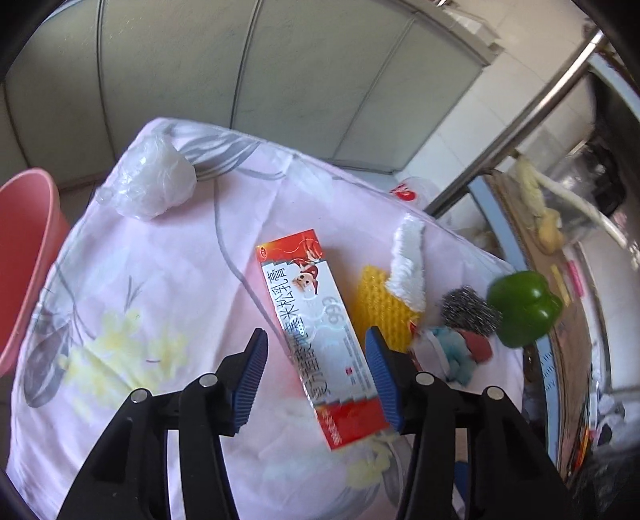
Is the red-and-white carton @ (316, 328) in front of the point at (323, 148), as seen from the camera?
yes

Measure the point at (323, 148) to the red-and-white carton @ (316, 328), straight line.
83 cm

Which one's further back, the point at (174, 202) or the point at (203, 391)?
the point at (174, 202)

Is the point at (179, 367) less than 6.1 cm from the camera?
no

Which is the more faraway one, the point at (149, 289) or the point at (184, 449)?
the point at (149, 289)

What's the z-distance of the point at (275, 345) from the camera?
15 cm

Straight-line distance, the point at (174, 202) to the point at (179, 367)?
11 cm

